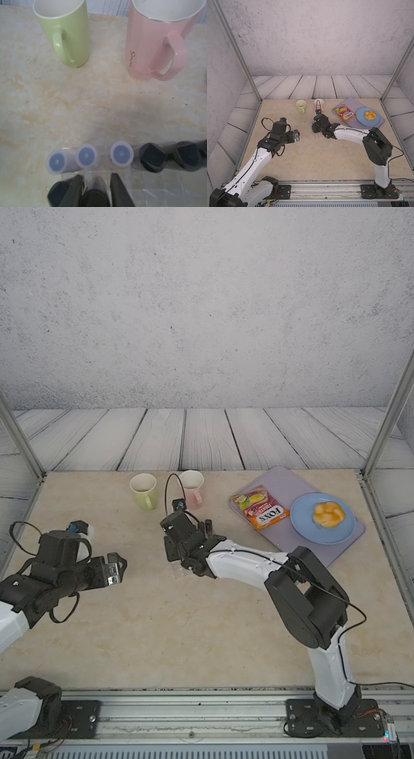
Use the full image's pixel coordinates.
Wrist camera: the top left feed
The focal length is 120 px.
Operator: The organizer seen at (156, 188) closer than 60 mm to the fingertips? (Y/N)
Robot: N
